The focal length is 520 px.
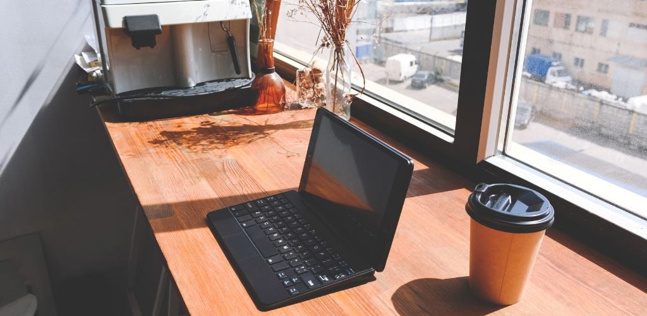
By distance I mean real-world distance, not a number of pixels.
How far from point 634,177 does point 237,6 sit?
1073mm

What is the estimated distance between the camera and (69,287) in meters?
2.06

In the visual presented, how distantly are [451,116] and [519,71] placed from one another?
0.23 meters

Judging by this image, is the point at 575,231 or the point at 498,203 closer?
the point at 498,203

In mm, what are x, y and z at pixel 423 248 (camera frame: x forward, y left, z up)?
(881, -169, -152)

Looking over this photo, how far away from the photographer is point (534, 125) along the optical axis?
3.37 feet

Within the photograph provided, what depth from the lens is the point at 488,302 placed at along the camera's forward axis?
0.75 meters

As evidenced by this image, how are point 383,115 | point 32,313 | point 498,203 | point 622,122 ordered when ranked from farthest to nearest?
1. point 32,313
2. point 383,115
3. point 622,122
4. point 498,203

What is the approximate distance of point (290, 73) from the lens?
71.7 inches

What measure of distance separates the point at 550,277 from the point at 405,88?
729mm

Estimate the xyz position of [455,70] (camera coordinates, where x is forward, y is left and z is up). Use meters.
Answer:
(1.19, -0.30, 0.20)

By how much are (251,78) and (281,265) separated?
904 mm

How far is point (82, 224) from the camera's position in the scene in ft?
6.63

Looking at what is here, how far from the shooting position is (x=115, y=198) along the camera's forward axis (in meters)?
2.06

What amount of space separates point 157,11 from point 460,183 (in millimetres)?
882

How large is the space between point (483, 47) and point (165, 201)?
0.70m

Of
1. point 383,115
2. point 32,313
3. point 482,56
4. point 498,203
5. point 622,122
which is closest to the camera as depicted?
point 498,203

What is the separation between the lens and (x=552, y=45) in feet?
3.13

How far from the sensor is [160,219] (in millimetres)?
977

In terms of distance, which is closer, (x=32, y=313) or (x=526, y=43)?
(x=526, y=43)

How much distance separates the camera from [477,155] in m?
1.10

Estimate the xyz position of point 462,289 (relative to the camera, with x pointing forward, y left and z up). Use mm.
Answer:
(777, -207, -196)

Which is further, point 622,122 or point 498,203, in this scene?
point 622,122
